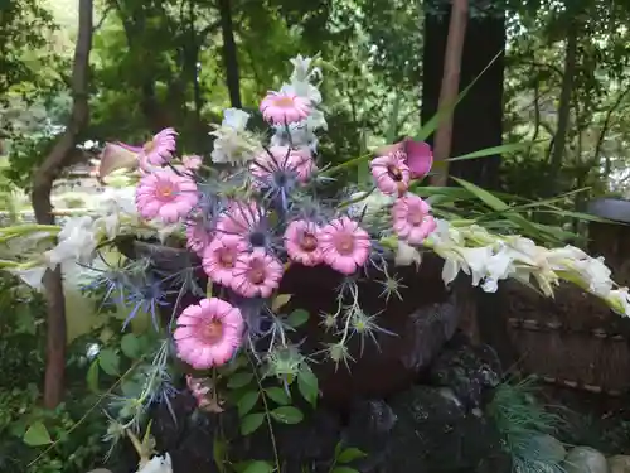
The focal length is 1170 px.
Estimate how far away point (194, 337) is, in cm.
150.3
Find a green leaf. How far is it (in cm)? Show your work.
Position in the image: (500, 207)
Edge pixels: (451, 177), (556, 239)
Size in pixels = √((556 - 451)² + (239 - 177)²) = 122 px
Physical size ≈ 17.9 cm
Depth = focal length · physical size / size in pixels = 1170 · 17.9 / 122 = 171.7 cm
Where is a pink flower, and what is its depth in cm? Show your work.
Position in the image: (208, 333)
Edge pixels: (183, 360), (232, 305)
Size in pixels = √((232 - 183)² + (360 - 305)²) = 74 px
Physical size ≈ 9.4 cm
Depth = focal length · physical size / size in pixels = 1170 · 9.4 / 74 = 148.6 cm
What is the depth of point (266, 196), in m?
1.59
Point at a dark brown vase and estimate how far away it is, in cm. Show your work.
Position in the image: (396, 321)
Edge pixels: (126, 252), (446, 341)
Size in pixels = √((446 - 126)² + (341 - 252)²) = 332 px
Physical size ≈ 49.0 cm
Depth = focal length · physical size / size in pixels = 1170 · 49.0 / 332 = 172.7 cm
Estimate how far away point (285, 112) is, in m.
1.60
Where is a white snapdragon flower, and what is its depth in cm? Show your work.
Position in the image: (233, 139)
Edge pixels: (232, 163), (234, 109)
Size in pixels = √((234 - 232)² + (163 - 109)²) = 54 px
Physical size ≈ 7.7 cm
Depth = focal length · physical size / size in pixels = 1170 · 7.7 / 54 = 166.8 cm
